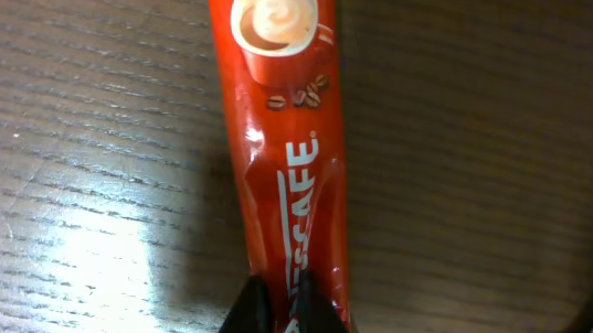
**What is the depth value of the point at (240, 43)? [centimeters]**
The camera is 7.6 centimeters from the point at (240, 43).

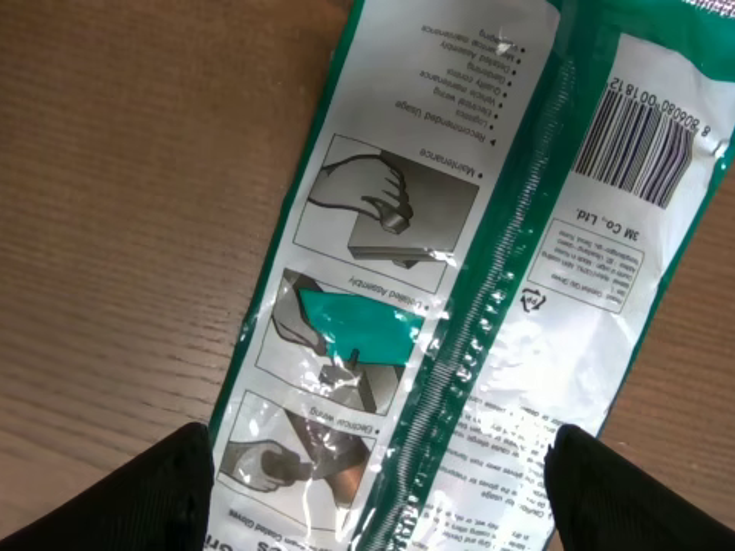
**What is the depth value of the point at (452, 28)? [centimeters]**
The camera is 15.2 centimeters from the point at (452, 28).

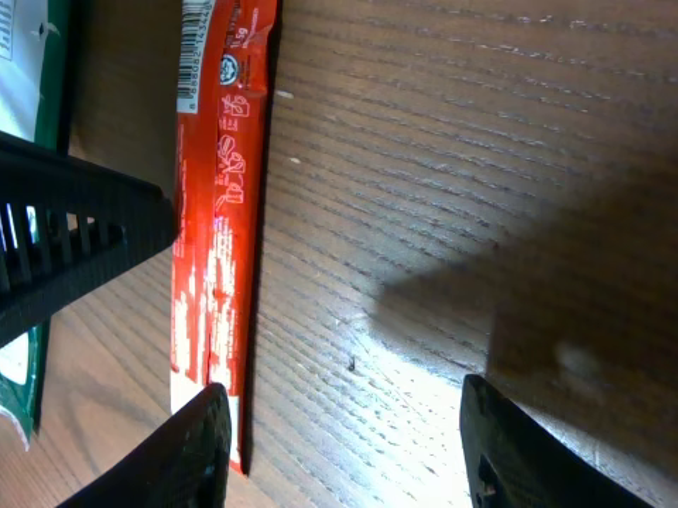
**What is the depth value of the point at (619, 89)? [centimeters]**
The camera is 8.2 centimeters from the point at (619, 89).

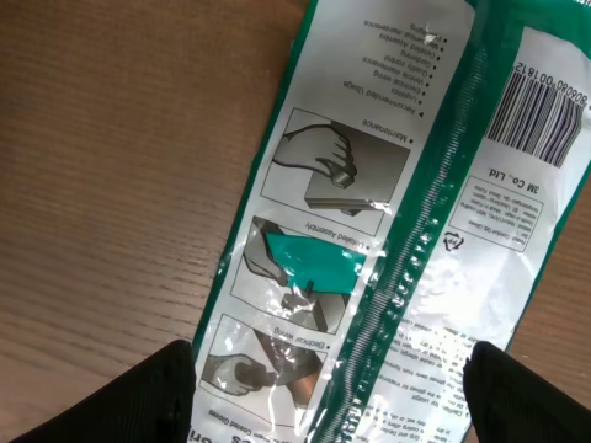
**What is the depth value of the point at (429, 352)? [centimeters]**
The camera is 17.2 centimeters from the point at (429, 352).

